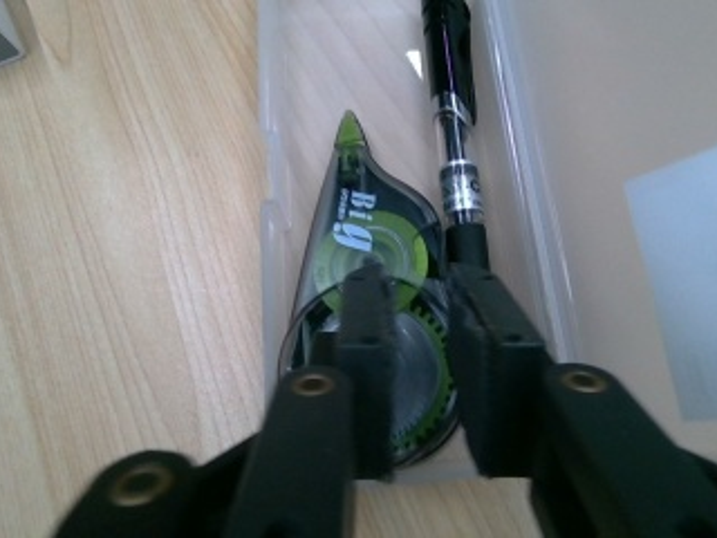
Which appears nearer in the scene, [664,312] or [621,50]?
[664,312]

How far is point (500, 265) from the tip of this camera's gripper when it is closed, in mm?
45

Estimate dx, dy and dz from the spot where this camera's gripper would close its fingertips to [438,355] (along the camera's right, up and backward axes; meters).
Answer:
(0.003, -0.011, 0.013)

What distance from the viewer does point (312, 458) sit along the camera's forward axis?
56mm

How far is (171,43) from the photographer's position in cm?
17.3

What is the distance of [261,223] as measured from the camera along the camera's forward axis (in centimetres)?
15.2

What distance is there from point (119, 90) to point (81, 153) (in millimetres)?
25

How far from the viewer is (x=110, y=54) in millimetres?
172

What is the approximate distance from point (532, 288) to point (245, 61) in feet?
0.399

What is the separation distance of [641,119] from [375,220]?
0.105 metres

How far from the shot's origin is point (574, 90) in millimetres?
160

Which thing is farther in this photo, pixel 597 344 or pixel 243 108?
pixel 243 108

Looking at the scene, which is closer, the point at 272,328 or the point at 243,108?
the point at 272,328

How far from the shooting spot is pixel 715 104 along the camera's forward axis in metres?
0.156

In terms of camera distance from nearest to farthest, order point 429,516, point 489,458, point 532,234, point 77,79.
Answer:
point 489,458, point 429,516, point 532,234, point 77,79

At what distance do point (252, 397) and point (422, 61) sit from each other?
122 millimetres

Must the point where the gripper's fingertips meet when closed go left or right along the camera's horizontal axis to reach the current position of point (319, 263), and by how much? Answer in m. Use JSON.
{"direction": "left", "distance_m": 0.022}

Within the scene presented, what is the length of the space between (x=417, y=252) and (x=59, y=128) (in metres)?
0.132

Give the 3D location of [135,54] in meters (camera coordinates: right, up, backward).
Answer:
(-0.078, 0.075, -0.172)

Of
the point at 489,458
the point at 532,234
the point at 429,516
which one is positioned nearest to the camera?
the point at 489,458

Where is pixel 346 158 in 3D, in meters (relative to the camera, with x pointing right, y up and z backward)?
(-0.003, 0.028, -0.125)

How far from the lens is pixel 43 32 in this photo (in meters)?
0.176

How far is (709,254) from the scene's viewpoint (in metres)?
0.142

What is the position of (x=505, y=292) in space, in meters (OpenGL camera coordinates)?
(0.027, -0.004, -0.087)

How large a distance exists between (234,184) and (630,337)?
5.04 inches

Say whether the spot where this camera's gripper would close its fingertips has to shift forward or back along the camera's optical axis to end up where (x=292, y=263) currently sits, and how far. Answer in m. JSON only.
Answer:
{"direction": "forward", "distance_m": 0.036}

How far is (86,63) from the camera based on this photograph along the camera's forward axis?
17.2cm
